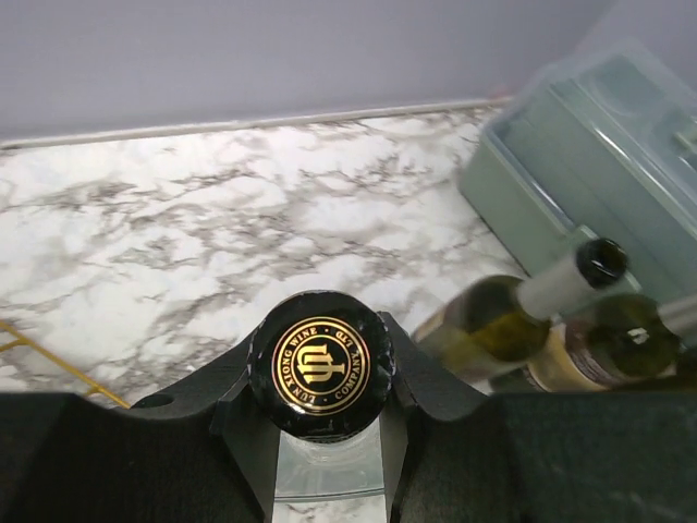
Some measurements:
Prompt: How big is the depth gap between the surface at (343,70) and the surface at (206,283)?
A) 19.2 centimeters
B) 10.4 centimeters
C) 5.7 centimeters
Response: B

Prompt: Checking: how far is the surface at (62,24) from my camera right now?
A) 41.2 centimeters
B) 21.9 centimeters
C) 11.6 centimeters
D) 6.2 centimeters
Response: A

Prompt: whether the black cap at (322,365) is farther from the viewer than the surface at (186,284)
A) Yes
B) No
Response: B

Prompt: From where this photo was taken, how far away is the surface at (518,131)?
A) 11.7 centimeters
B) 24.1 centimeters
C) 49.6 centimeters
Response: C

